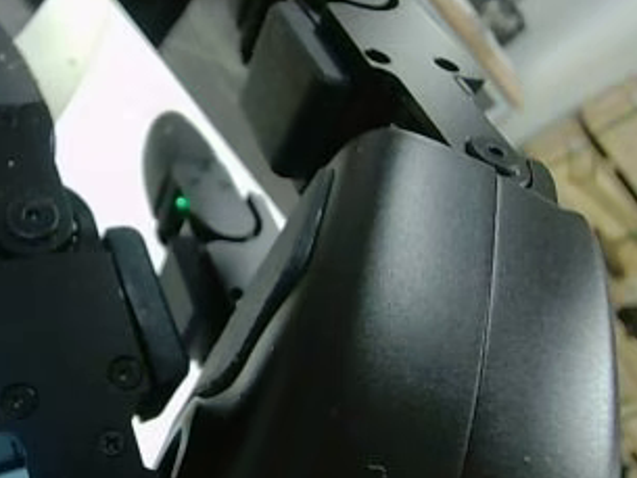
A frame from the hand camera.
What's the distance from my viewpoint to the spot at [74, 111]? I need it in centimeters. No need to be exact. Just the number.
40
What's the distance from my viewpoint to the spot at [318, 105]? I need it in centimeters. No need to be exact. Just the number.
10
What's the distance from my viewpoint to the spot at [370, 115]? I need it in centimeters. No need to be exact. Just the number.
10
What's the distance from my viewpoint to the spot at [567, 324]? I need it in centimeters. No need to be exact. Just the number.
7
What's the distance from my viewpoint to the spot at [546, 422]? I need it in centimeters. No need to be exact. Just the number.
7
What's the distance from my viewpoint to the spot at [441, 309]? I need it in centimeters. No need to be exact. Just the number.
7
